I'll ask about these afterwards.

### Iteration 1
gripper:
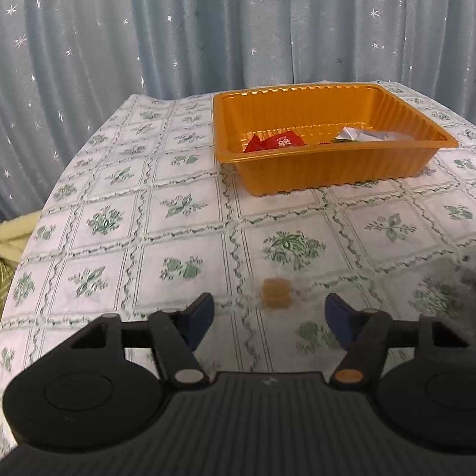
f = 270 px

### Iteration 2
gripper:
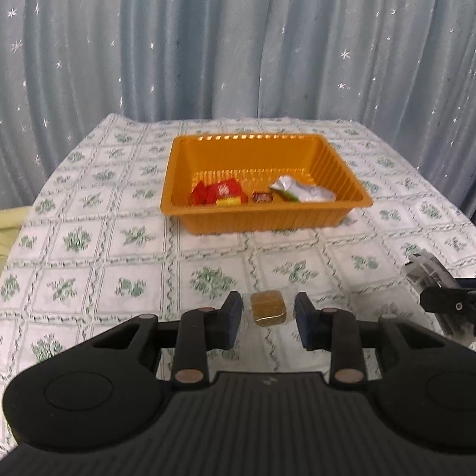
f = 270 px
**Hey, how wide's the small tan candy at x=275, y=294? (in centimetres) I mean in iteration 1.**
2.4 centimeters

